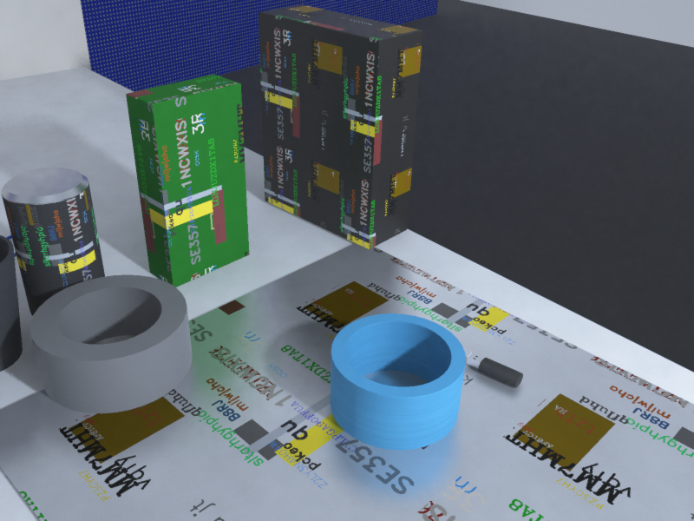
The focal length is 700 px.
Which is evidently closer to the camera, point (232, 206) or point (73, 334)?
point (73, 334)

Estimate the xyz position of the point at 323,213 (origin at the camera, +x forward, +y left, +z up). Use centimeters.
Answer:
(75.3, 2.6, 5.1)

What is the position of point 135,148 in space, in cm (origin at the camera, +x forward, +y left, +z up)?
(60.9, 18.5, 9.8)

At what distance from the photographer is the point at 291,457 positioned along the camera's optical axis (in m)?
0.474

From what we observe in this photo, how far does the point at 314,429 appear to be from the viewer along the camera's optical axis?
49.7cm

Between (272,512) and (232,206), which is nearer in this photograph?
(272,512)

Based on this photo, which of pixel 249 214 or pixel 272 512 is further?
pixel 249 214

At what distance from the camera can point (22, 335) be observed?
58.6 cm

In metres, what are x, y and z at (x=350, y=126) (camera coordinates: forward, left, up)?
(0.678, -0.004, 0.130)

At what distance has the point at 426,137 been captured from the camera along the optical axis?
2910 mm

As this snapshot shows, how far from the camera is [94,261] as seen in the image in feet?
1.942

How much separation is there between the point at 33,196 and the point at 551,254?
1.760m

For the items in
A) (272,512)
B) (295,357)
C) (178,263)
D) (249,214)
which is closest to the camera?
(272,512)

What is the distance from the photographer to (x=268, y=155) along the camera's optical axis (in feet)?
2.567

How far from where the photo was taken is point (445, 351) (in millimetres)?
514

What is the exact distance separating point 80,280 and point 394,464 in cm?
30.4

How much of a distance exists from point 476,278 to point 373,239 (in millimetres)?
114

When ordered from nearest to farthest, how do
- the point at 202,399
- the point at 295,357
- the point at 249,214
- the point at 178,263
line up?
the point at 202,399 < the point at 295,357 < the point at 178,263 < the point at 249,214

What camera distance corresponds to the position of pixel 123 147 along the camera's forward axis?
958mm

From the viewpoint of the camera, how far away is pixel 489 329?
60.8cm

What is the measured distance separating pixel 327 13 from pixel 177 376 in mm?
401

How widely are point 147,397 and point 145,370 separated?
0.024 meters

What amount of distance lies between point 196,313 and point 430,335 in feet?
0.721
